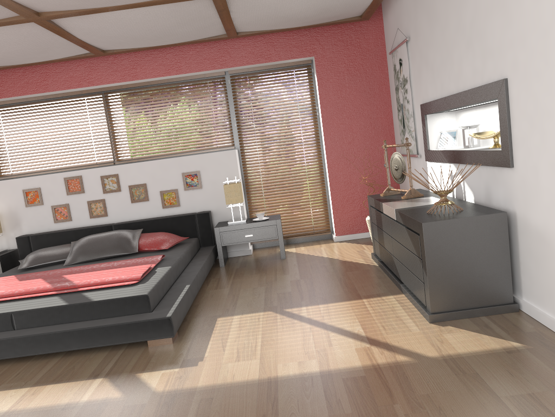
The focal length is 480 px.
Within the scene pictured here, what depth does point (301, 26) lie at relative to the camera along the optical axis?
5.00 metres

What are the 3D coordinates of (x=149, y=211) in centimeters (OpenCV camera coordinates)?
(-144, 3, 543)

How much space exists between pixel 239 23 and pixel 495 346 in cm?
356

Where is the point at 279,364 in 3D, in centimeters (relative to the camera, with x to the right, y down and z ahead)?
(1, 84, 260)

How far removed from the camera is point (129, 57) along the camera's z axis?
5325mm

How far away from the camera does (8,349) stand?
3.06 m

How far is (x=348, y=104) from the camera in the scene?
212 inches

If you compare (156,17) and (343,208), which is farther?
(343,208)

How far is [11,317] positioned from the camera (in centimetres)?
320

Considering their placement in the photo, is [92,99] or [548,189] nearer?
[548,189]

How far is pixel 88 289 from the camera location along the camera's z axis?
3.48 m

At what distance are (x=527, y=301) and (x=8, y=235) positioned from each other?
5.23 m

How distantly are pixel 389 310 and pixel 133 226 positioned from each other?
10.4ft

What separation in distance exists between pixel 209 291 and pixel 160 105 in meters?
2.48

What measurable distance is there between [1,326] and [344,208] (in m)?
3.59

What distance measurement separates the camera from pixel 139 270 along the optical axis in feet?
12.2

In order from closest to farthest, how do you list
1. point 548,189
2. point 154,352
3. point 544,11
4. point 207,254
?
point 544,11 → point 548,189 → point 154,352 → point 207,254

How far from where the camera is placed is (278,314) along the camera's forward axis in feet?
11.1

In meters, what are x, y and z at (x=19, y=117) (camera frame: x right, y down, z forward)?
(-2.99, -1.06, 5.59)

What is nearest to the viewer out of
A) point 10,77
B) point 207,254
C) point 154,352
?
point 154,352

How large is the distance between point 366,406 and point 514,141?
1.71m

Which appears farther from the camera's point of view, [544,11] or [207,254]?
[207,254]

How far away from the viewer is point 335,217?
555 centimetres
